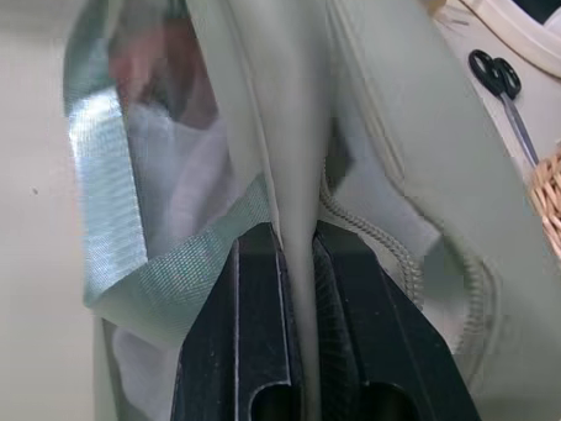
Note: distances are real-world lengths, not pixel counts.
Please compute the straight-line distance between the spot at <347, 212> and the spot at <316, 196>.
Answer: 0.01 m
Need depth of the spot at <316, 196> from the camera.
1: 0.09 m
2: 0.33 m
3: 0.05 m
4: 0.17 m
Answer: 1
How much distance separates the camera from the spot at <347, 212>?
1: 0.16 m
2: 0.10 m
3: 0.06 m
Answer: 2
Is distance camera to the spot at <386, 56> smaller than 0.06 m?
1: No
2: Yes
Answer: 1
